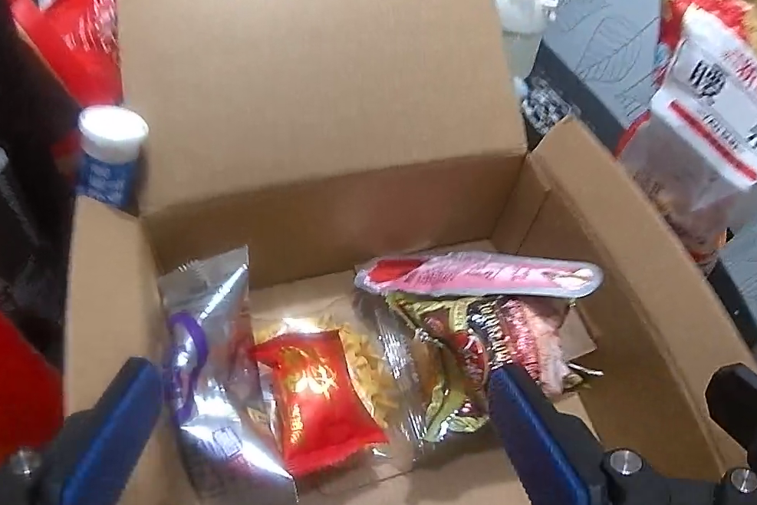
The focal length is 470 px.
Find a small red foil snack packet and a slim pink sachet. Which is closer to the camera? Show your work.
Small red foil snack packet: at (319, 392), depth: about 20.0 cm
Slim pink sachet: at (484, 273), depth: about 22.6 cm
Compare the depths: 20.0 < 22.6
Closer to the camera: small red foil snack packet
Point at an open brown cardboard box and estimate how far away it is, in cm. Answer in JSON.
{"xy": [614, 208], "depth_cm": 21.9}
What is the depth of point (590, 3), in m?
0.550
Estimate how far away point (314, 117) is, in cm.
24.3
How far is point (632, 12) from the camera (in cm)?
49.1
